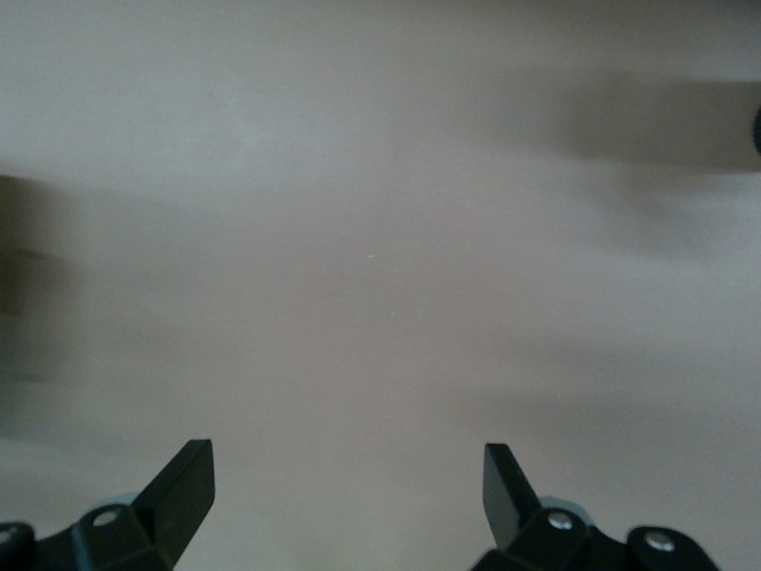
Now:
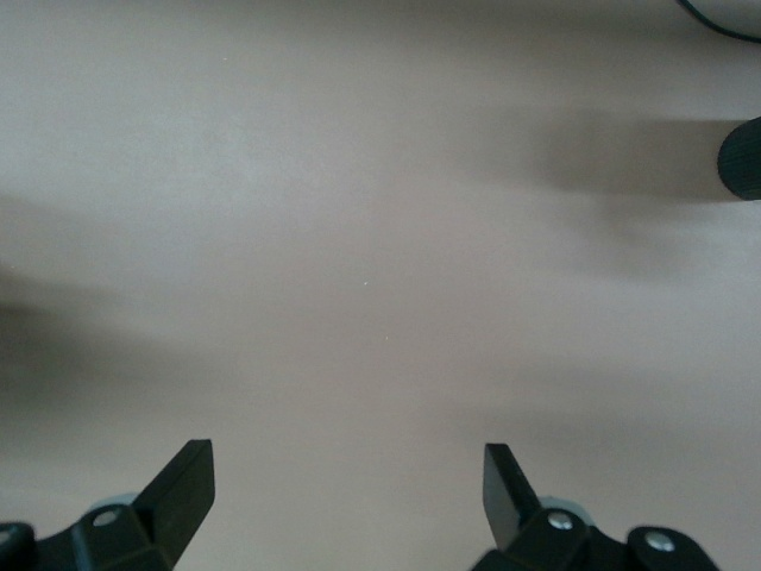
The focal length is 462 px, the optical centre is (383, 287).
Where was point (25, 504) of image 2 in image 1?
[24, 477]
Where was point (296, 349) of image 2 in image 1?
[298, 324]
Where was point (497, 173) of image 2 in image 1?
[513, 139]
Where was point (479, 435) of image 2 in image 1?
[487, 416]
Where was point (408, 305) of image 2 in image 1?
[415, 279]
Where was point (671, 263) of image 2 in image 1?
[696, 238]
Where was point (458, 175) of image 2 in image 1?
[471, 141]
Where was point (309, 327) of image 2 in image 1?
[311, 302]
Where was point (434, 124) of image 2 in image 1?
[446, 85]
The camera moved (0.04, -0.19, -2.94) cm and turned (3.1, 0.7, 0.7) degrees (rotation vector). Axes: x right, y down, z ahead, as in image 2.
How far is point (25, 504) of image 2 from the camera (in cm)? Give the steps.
Same point in image 1: (24, 477)
Lens distortion: small
Without the rotation = (24, 477) rotated by (-3.1, -0.7, -0.7) degrees = (8, 514)
Disparity in x = 8 - 25 = -17 px
Pixels from centre = 8 - 383 = -375 px
Depth = (focal length * move right - pixels from centre * move ahead) / disparity = (462 * 0.04 - (-375) * (-2.94)) / (-17) = (18.48 - 1102.5) / (-17) = -1084.02 / (-17) = 63.8 cm
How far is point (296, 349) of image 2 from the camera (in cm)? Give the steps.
Same point in image 1: (298, 324)
Lens distortion: small
Without the rotation = (298, 324) rotated by (-3.1, -0.7, -0.7) degrees = (292, 350)
Disparity in x = 292 - 296 = -4 px, too small to triangulate
Depth ~ 60.3 cm
